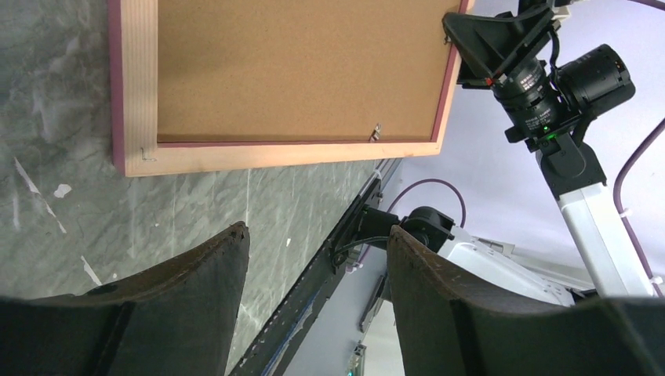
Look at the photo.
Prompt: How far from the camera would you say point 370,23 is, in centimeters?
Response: 27.8

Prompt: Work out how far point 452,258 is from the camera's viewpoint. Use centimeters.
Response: 50.2

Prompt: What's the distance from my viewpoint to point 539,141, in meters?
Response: 0.409

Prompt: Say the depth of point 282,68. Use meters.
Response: 0.228

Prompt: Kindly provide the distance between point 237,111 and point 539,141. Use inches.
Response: 14.6

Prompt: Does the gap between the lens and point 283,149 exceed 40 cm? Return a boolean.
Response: false

